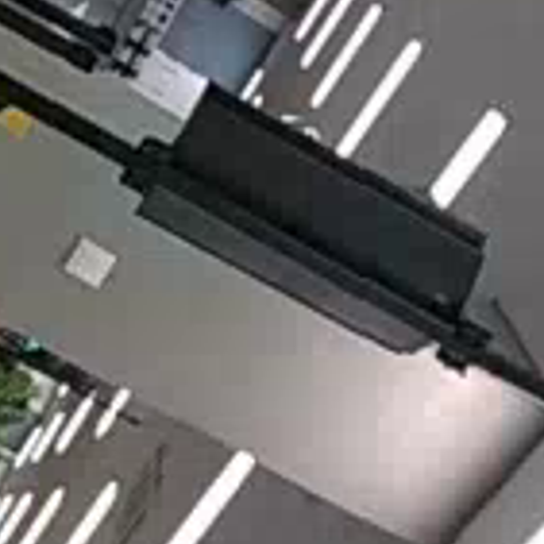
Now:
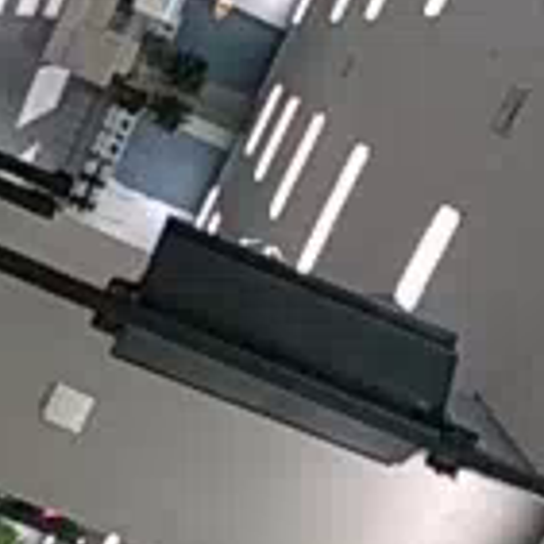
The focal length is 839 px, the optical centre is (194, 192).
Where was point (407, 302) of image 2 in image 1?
[441, 199]
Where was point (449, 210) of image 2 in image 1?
[496, 114]
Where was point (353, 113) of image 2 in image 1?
[411, 7]
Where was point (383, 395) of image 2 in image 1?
[403, 285]
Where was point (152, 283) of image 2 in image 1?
[184, 147]
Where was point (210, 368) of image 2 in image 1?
[233, 238]
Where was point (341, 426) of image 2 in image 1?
[356, 310]
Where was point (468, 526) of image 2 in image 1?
[468, 421]
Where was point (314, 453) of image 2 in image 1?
[325, 333]
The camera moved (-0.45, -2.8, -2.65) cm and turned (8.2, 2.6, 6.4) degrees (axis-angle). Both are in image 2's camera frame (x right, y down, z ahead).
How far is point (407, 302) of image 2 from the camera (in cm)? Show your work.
In image 1: (441, 199)
Lens distortion: small
With the camera's turn undone = (441, 199) rotated by (-8.2, -2.6, -6.4) degrees = (408, 293)
Disparity in y = 293 − 302 = -9 px, too small to triangulate
Estimated depth ≈ 441.4 cm
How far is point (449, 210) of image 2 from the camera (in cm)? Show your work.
In image 1: (496, 114)
Lens distortion: small
With the camera's turn undone = (496, 114) rotated by (-8.2, -2.6, -6.4) degrees = (448, 204)
Disparity in y = 204 − 210 = -6 px, too small to triangulate
Estimated depth ≈ 440.0 cm
